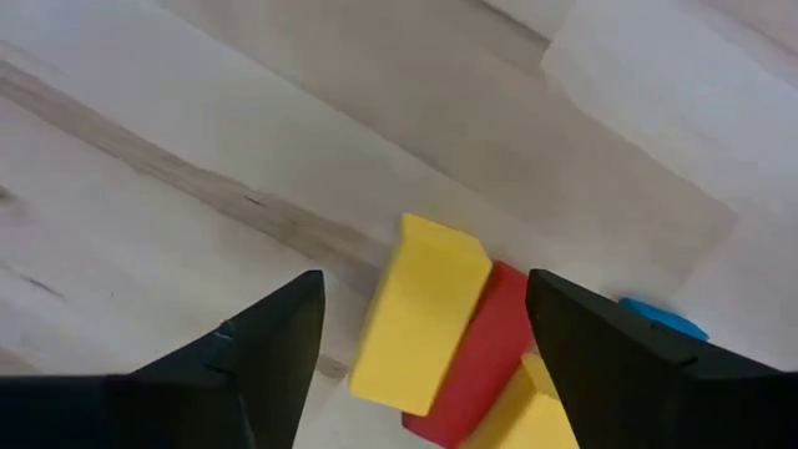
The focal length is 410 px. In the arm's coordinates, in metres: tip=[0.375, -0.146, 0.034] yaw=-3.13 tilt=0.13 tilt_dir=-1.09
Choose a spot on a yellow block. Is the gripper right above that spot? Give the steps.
Yellow block: at (418, 312)
Spot straight below the gripper: (435, 269)
Offset right in the picture ≈ -0.004 m
Offset up in the picture ≈ -0.015 m
Picture right, in the arm's axes = (cos(yaw), sin(yaw)) = (cos(-3.13), sin(-3.13)) = (-1.000, -0.012)
Picture up, in the arm's axes = (-sin(yaw), cos(yaw)) = (0.012, -1.000)
Move = offset right * picture right + offset up * picture up = -0.004 * (-1.000, -0.012) + (-0.015) * (0.012, -1.000) = (0.004, 0.015) m
Goal = tip + move = (0.375, -0.146) + (0.004, 0.015) = (0.379, -0.131) m
Distance to move = sqrt(0.004^2 + 0.015^2) = 0.016 m
Lined up (within 0.02 m)? 0.016 < 0.02, so yes
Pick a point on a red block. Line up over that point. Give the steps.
Red block: at (480, 356)
Spot straight below the gripper: (435, 269)
Offset right in the picture ≈ 0.019 m
Offset up in the picture ≈ -0.041 m
Picture right, in the arm's axes = (cos(yaw), sin(yaw)) = (cos(-3.13), sin(-3.13)) = (-1.000, -0.012)
Picture up, in the arm's axes = (-sin(yaw), cos(yaw)) = (0.012, -1.000)
Move = offset right * picture right + offset up * picture up = 0.019 * (-1.000, -0.012) + (-0.041) * (0.012, -1.000) = (-0.019, 0.041) m
Goal = tip + move = (0.375, -0.146) + (-0.019, 0.041) = (0.356, -0.105) m
Distance to move = sqrt((-0.019)^2 + 0.041^2) = 0.045 m
Already lined up (within 0.02 m)? 0.045 >= 0.02, so no
